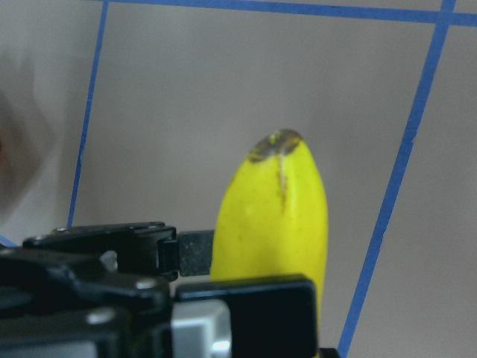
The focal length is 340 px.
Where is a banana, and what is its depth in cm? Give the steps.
Pixel: (272, 220)
Edge pixels: (219, 212), (327, 225)
Span in the image = sqrt((327 - 219)^2 + (225 - 212)^2) = 109 px
Real span: about 3.8 cm
Depth = focal length * real span / span in the image = 340 * 3.8 / 109 = 11.9 cm
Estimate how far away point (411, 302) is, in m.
0.30
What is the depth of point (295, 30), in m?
0.34
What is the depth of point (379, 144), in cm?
31.0
